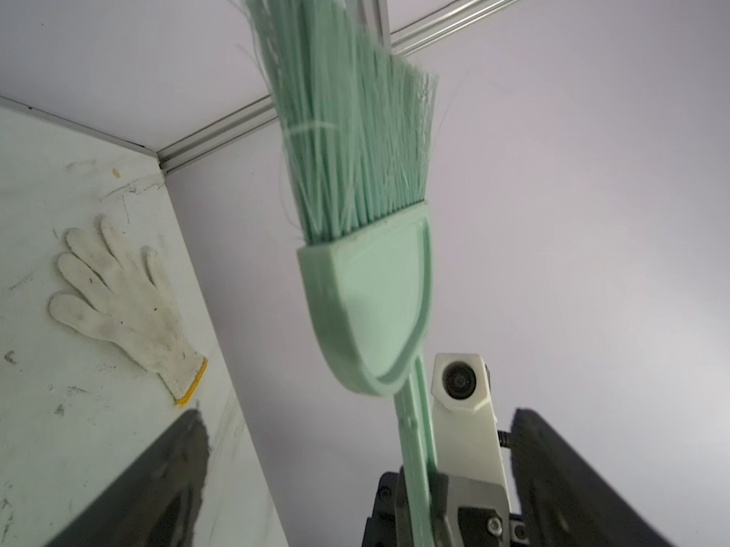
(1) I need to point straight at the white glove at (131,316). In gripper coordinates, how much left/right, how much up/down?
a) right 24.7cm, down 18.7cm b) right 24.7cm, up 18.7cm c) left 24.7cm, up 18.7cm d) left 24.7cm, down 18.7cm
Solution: d
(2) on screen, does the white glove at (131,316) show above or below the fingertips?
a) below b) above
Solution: b
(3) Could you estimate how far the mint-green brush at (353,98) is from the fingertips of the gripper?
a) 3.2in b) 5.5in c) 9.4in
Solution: a
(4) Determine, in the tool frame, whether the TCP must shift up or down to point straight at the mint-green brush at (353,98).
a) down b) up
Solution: b
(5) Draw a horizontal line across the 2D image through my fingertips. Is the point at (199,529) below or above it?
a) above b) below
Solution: b
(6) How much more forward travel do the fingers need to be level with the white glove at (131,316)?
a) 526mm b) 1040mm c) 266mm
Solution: c
